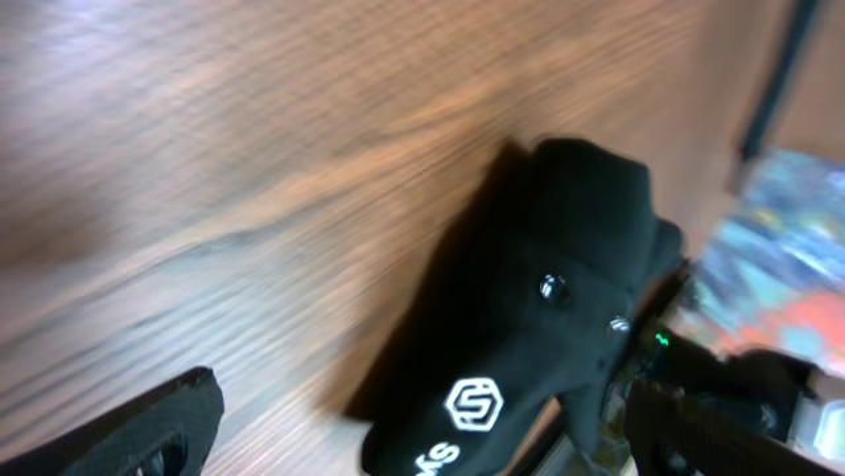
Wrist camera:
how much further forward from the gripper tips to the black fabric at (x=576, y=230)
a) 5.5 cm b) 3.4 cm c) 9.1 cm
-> c
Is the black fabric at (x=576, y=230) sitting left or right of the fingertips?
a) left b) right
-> b
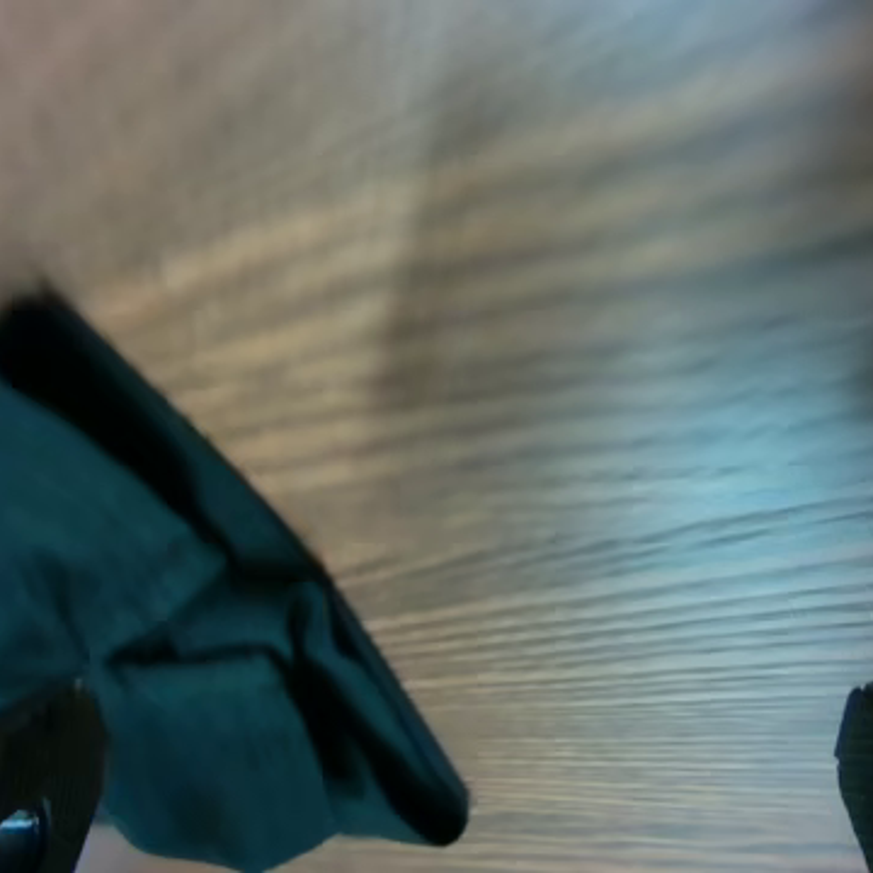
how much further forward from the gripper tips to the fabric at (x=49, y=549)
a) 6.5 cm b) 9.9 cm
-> b
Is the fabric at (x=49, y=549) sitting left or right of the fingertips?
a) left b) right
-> a
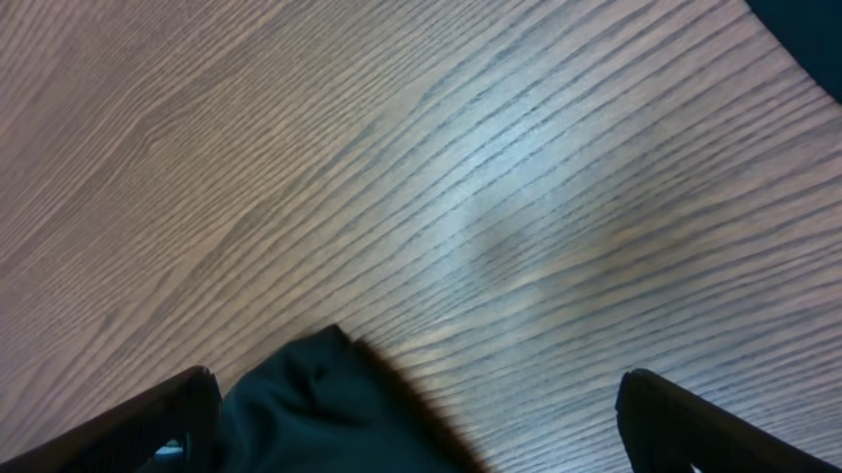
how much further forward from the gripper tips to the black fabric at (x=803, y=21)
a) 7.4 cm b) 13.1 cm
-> b
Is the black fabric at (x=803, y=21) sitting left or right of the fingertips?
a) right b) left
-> a
